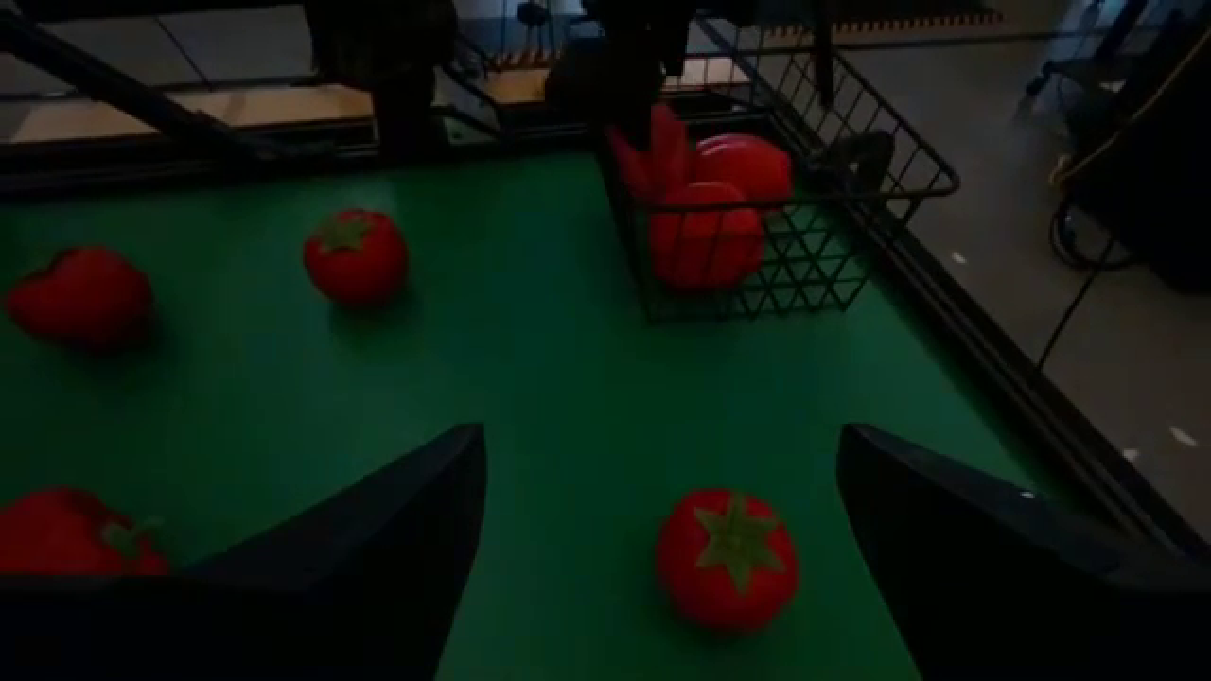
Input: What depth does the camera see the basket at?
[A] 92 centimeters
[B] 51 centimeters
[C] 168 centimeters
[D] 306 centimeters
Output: B
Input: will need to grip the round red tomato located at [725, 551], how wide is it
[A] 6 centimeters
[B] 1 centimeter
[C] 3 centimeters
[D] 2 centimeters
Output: A
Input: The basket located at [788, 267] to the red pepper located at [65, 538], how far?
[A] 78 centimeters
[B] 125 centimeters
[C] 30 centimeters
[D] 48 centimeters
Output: D
